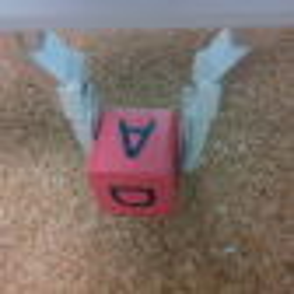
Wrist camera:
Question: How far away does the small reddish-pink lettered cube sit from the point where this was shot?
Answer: I'd estimate 151mm.

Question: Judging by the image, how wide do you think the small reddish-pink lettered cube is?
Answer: 34mm or so.

